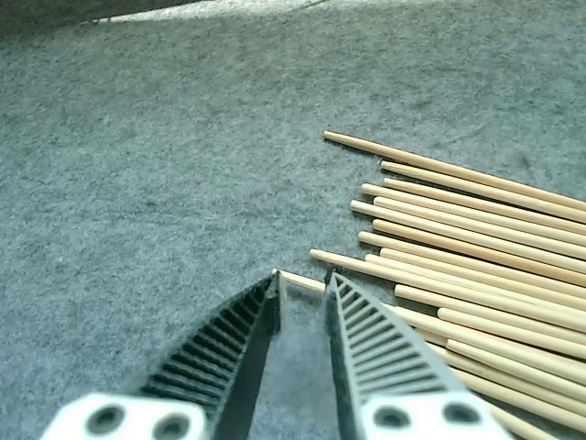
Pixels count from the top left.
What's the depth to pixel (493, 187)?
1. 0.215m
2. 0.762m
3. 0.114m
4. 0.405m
1.
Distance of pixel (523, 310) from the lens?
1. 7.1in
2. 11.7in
1.
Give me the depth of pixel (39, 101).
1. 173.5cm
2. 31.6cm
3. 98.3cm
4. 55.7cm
2.
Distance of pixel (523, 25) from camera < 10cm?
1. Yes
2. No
2.
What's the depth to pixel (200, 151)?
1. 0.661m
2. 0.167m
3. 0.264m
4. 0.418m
3.
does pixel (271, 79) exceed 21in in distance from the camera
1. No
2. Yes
1.
